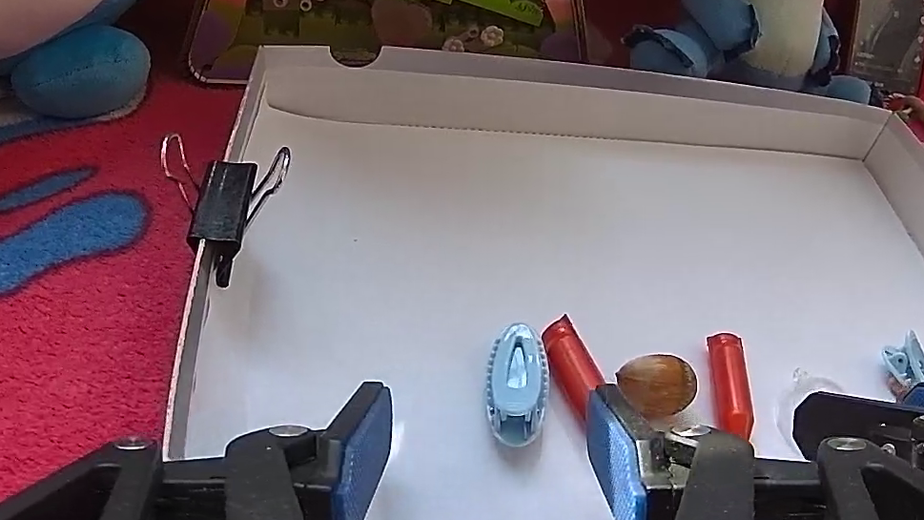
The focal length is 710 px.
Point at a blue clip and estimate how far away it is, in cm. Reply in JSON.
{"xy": [516, 367], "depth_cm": 19.9}
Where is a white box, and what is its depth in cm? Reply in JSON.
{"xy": [452, 199], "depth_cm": 26.1}
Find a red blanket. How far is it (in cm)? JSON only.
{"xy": [29, 346], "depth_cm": 18.0}
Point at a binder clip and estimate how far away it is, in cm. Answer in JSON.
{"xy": [230, 196], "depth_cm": 19.4}
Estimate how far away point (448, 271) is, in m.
0.23
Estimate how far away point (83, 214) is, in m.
0.22
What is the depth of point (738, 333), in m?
0.24
